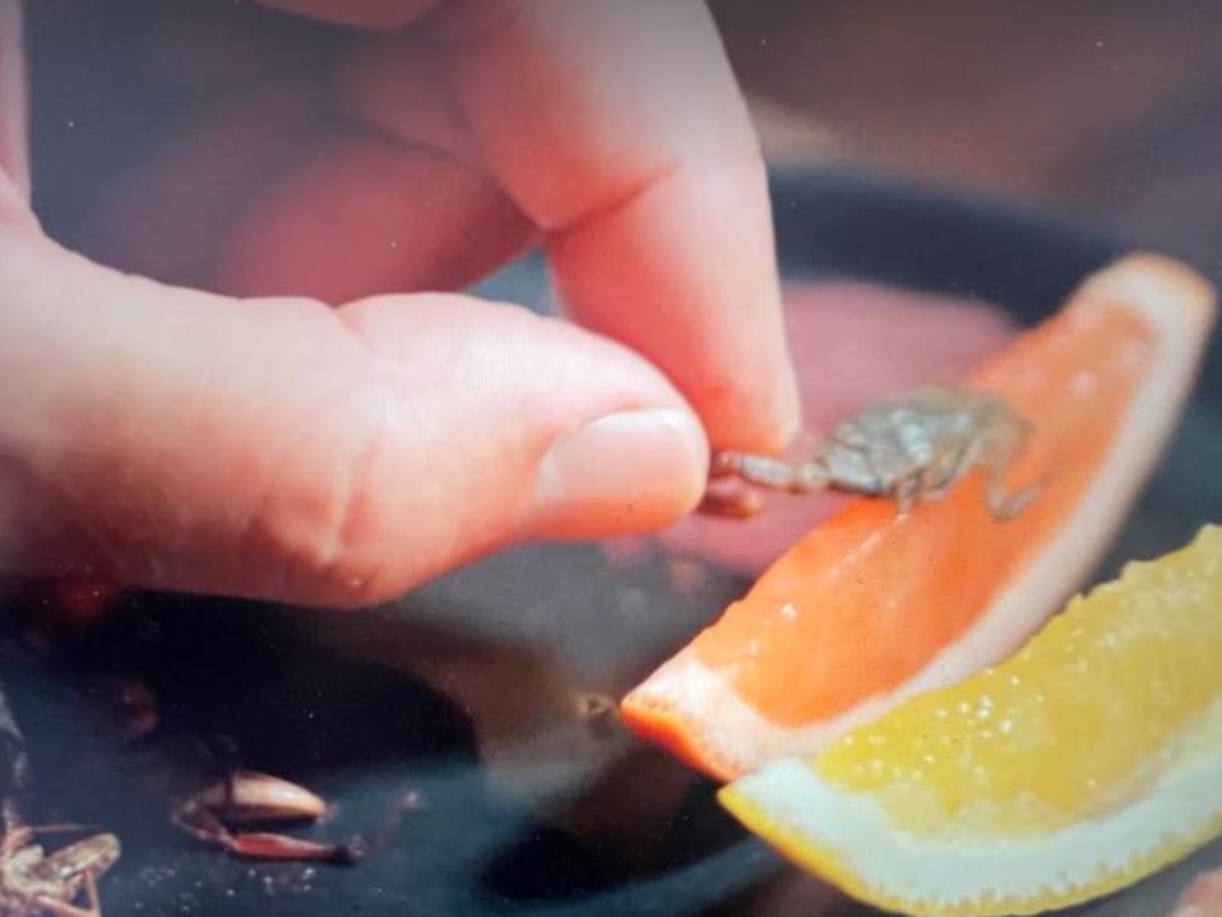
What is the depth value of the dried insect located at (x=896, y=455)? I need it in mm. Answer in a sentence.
The estimated depth of the dried insect located at (x=896, y=455) from the camera is 229 mm.
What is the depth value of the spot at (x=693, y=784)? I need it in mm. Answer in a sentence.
The estimated depth of the spot at (x=693, y=784) from the camera is 228 mm.
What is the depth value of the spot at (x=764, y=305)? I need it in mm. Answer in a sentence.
The estimated depth of the spot at (x=764, y=305) from the camera is 224 mm.
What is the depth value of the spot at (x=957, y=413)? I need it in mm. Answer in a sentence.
The estimated depth of the spot at (x=957, y=413) from the camera is 231 mm.
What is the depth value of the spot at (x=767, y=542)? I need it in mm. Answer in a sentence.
The estimated depth of the spot at (x=767, y=542) from the camera is 228 mm.
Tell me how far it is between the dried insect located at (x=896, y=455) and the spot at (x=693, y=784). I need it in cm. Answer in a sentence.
The Euclidean distance from the dried insect located at (x=896, y=455) to the spot at (x=693, y=784) measures 3.5 cm.
